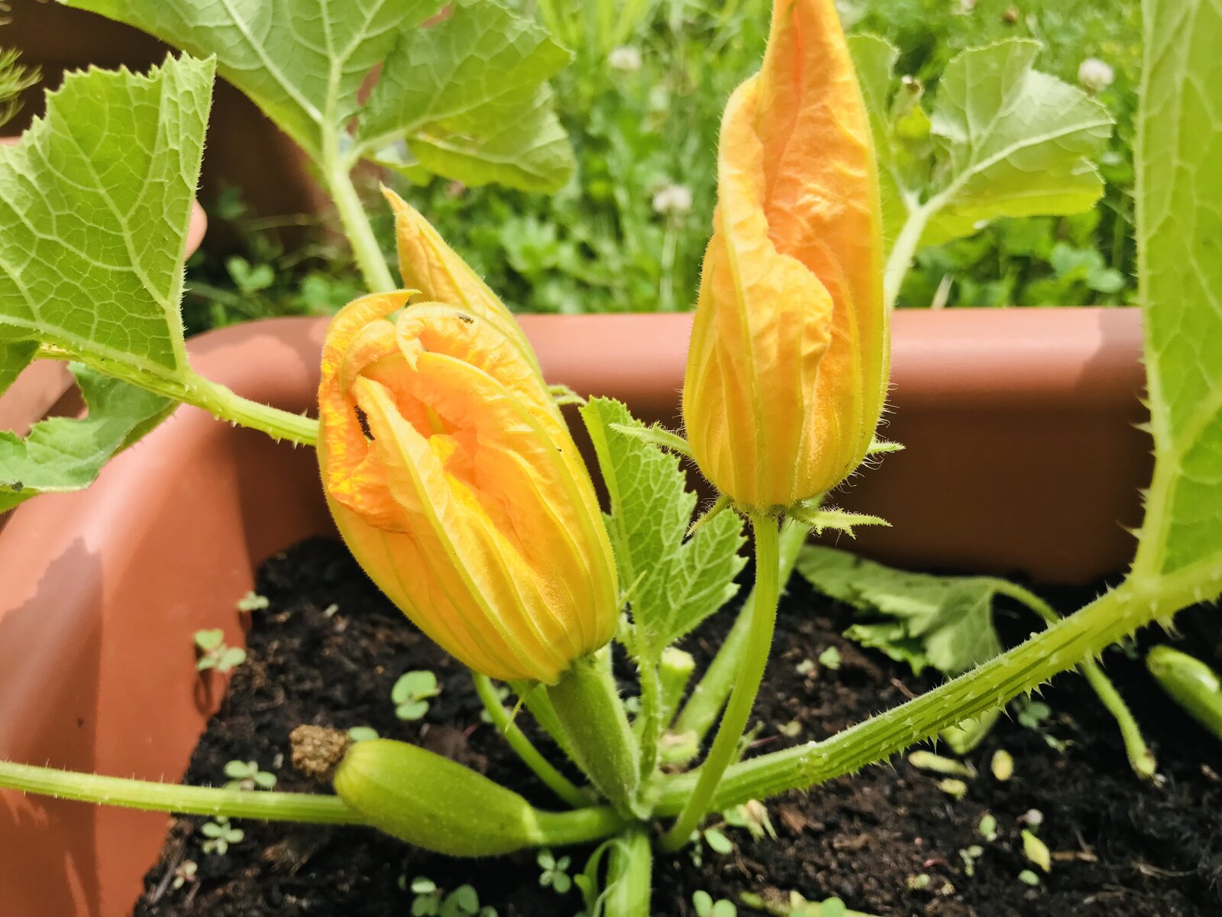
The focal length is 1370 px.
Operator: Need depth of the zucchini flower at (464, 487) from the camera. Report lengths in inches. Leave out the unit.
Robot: 12.7
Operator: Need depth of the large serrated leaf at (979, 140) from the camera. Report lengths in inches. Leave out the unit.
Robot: 18.4
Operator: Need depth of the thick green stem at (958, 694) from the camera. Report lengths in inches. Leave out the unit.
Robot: 13.2
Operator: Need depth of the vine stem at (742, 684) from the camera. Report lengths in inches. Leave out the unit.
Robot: 14.1
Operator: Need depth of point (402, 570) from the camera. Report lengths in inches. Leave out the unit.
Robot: 12.9
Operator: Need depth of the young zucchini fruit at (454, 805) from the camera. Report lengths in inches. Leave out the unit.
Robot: 15.5
